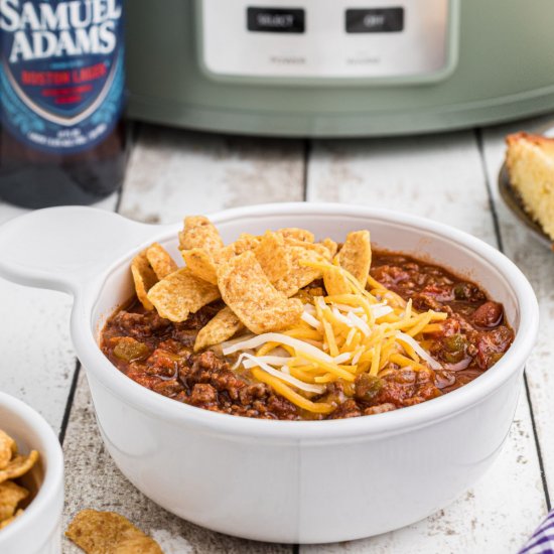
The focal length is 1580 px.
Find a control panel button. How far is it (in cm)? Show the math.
Position in the image: (375, 20)
Edge pixels: (347, 21), (403, 19)
Size in the image = √((403 − 347)² + (21 − 19)²) = 56 px
True size ≈ 2.8 cm
Distance from the camera = focal length × true size ÷ size in the image = 1580 × 2.8 ÷ 56 = 79.0 cm
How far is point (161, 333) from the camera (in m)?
0.577
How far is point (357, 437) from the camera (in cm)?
48.8
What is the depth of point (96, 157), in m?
0.779
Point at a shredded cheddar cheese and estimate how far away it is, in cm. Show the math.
Position in the image: (341, 341)
Edge pixels: (247, 368), (444, 313)
Size in the image = √((444 − 247)² + (368 − 313)²) = 205 px
True size ≈ 7.0 cm
Distance from the camera = focal length × true size ÷ size in the image = 1580 × 7.0 ÷ 205 = 54.0 cm
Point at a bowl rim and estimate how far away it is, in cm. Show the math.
Position in the image: (317, 428)
Edge pixels: (84, 364), (535, 323)
Size in the image = √((535 − 84)² + (364 − 323)²) = 453 px
True size ≈ 14.5 cm
Distance from the camera = focal length × true size ÷ size in the image = 1580 × 14.5 ÷ 453 = 50.6 cm
